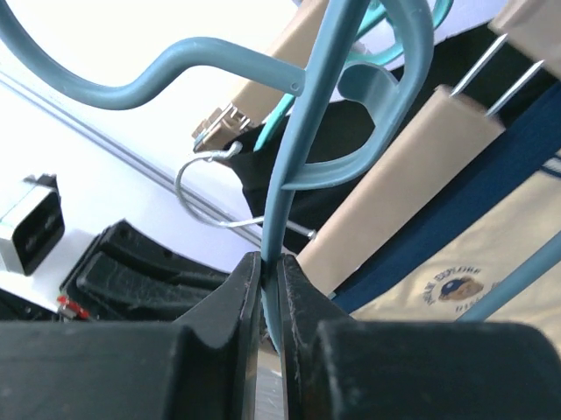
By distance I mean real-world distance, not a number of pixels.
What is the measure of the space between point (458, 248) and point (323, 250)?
0.067 m

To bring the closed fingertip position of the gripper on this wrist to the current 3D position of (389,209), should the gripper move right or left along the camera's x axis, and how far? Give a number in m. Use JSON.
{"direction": "right", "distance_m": 0.056}

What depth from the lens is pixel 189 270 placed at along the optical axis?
0.254 m

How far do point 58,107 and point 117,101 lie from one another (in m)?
0.956

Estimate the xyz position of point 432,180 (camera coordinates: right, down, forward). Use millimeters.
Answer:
(66, -13, 165)

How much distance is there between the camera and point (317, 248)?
8.09 inches

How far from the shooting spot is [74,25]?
2.274 ft

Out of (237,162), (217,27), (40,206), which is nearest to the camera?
(40,206)

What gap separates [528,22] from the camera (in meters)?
0.118

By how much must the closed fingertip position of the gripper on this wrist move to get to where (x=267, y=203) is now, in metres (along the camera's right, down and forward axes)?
(0.001, -0.022, -0.028)

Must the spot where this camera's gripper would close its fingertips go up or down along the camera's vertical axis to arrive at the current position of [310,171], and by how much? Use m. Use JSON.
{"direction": "up", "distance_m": 0.031}

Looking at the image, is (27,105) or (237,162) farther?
(27,105)

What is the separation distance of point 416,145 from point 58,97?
0.966m

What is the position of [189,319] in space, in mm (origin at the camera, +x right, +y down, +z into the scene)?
(-20, 24, 83)

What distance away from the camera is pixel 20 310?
0.260m

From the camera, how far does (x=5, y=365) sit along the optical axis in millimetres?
31

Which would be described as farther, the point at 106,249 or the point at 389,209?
the point at 106,249

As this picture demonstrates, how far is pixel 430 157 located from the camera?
6.17 inches

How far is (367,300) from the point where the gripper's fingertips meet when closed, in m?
0.100

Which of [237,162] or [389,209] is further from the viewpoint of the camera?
[237,162]

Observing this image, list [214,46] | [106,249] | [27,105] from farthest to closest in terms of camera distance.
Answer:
[27,105] → [106,249] → [214,46]

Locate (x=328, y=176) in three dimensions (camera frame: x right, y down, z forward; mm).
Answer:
(13, -10, 108)

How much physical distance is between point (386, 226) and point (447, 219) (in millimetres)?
28

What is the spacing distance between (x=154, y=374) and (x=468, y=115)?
0.145m

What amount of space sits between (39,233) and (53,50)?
27.88 inches

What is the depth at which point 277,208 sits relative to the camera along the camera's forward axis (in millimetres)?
119

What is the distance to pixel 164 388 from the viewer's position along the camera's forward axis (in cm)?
3.1
